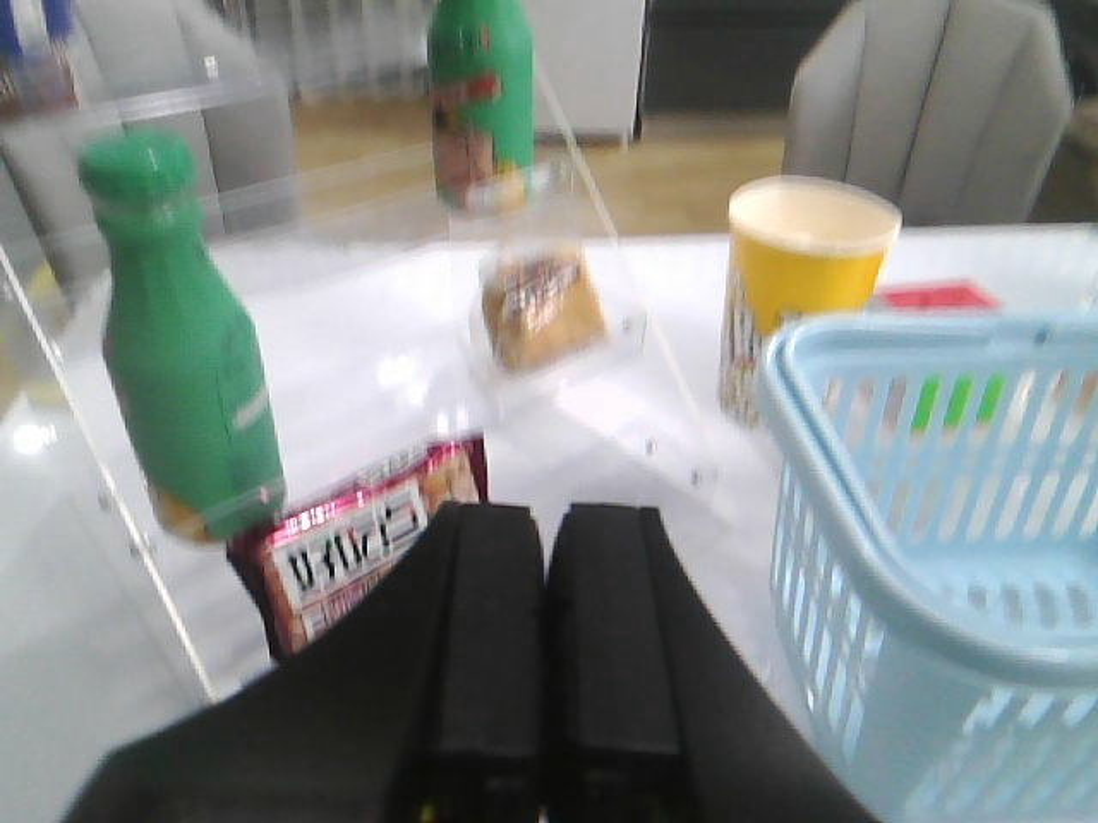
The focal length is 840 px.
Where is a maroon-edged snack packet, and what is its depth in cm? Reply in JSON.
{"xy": [306, 566], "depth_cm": 40.6}
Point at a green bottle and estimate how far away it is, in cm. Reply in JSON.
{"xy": [180, 350], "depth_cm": 36.5}
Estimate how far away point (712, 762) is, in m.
0.069
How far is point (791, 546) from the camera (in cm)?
46.8
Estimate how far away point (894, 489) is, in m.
0.517
